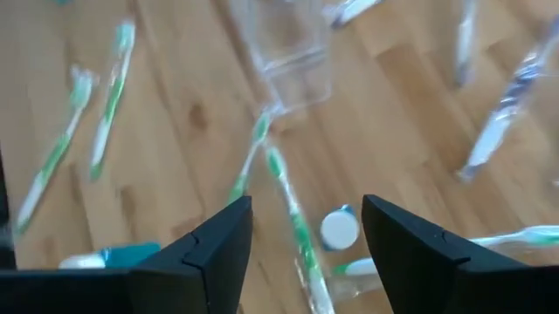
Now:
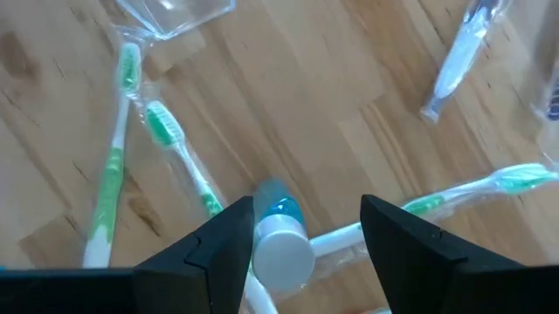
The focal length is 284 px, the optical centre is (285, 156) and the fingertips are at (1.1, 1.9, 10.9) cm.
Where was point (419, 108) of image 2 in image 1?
[457, 173]
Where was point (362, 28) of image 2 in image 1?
[414, 115]
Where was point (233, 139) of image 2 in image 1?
[318, 180]
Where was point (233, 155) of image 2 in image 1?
[317, 191]
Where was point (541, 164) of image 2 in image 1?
out of view
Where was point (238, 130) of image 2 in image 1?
[322, 173]
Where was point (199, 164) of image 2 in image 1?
[293, 192]
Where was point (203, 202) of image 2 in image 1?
[291, 219]
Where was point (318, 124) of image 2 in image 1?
[377, 176]
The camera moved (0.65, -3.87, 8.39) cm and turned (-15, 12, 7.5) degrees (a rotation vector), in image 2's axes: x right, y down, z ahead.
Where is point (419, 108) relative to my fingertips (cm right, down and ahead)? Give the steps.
Same point in image 1: (457, 173)
Lens distortion: small
With the camera's turn undone = (457, 173) rotated by (15, -12, -7.5) degrees = (383, 82)
Parallax in x = 383 - 419 = -36 px
Pixels from centre = 383 - 285 = 98 px
Depth = (focal length · move right - pixels from centre · move ahead) / parallax = (284 · 0.65 - 98 · 8.39) / (-36) = (184.6 - 822.22) / (-36) = -637.62 / (-36) = 17.7 cm
Right of the camera = (x - centre x) · depth / focal length = (419 - 285) · 17.7 / 284 = 8.4 cm
Down from the camera = (y - centre y) · depth / focal length = (108 - 156) · 17.7 / 284 = -3.0 cm
Offset = (right, down, depth) - fingertips = (8.4, -3.0, 17.7) - (1.1, 1.9, 10.9) = (7.3, -4.9, 6.8) cm
Would the fingertips close on that exact spot? no
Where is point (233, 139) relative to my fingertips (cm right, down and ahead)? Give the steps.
Same point in image 1: (318, 180)
Lens distortion: small
With the camera's turn undone = (318, 180) rotated by (15, -12, -7.5) degrees = (256, 104)
Parallax in y = 104 - 139 = -35 px
Pixels from centre = 104 - 156 = -52 px
Depth = (focal length · move down - pixels from centre · move ahead) / parallax = (284 · (-3.87) - (-52) · 8.39) / (-35) = (-1099.08 - (-436.28)) / (-35) = -662.8 / (-35) = 18.9 cm
Right of the camera = (x - centre x) · depth / focal length = (233 - 285) · 18.9 / 284 = -3.5 cm
Down from the camera = (y - centre y) · depth / focal length = (139 - 156) · 18.9 / 284 = -1.1 cm
Offset = (right, down, depth) - fingertips = (-3.5, -1.1, 18.9) - (1.1, 1.9, 10.9) = (-4.6, -3.0, 8.0) cm
Would the fingertips close on that exact spot? no
